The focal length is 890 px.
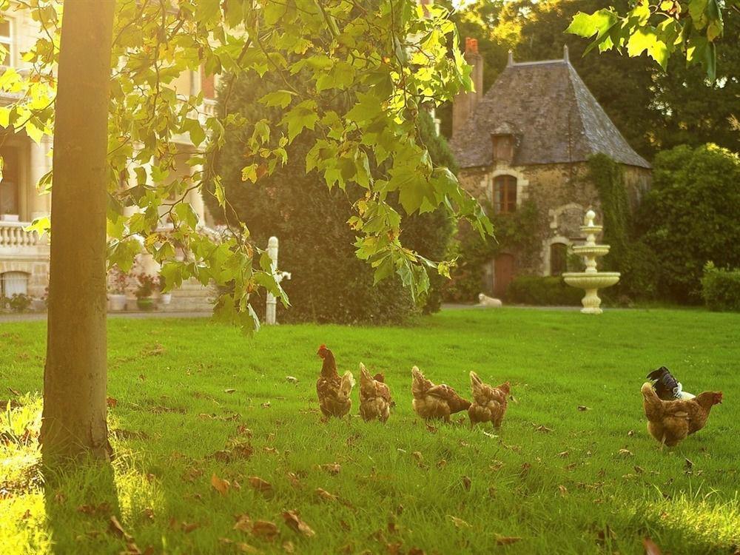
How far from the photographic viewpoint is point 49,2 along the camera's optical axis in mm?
6641

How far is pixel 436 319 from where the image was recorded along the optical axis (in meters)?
19.2

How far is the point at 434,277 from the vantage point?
729 inches

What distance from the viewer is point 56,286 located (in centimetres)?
494

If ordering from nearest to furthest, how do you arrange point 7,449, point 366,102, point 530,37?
point 366,102
point 7,449
point 530,37

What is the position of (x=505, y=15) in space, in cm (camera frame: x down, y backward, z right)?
(-1259, -4250, 651)

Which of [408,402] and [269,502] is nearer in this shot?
[269,502]

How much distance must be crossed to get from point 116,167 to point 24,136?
2030 cm

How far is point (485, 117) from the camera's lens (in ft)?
120

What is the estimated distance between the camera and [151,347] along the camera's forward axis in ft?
38.5

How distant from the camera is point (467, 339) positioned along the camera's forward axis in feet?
49.3

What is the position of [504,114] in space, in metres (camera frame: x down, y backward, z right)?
(-6.65, -36.12, 5.48)

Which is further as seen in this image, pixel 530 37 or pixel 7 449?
pixel 530 37

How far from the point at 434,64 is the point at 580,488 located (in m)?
2.96

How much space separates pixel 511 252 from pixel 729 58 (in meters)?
13.5

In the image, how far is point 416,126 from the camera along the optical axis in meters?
4.91

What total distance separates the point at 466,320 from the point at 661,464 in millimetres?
12631

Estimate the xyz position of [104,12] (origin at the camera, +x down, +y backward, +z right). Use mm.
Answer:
(-1485, -4957, -1485)

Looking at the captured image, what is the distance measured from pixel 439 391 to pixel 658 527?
3.04m

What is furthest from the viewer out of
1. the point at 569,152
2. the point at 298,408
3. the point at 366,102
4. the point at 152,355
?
the point at 569,152

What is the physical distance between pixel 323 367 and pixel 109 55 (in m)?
3.30

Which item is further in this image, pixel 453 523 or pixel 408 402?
pixel 408 402

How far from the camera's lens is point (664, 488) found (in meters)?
5.89
